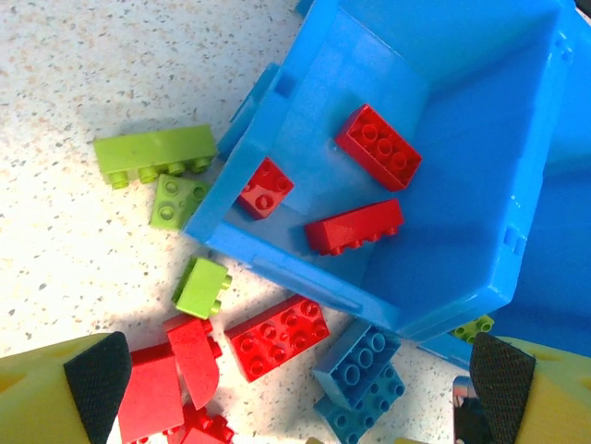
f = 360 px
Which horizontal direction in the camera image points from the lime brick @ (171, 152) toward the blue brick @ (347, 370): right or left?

right

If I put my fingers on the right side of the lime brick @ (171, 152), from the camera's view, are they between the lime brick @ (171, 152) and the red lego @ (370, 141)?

yes

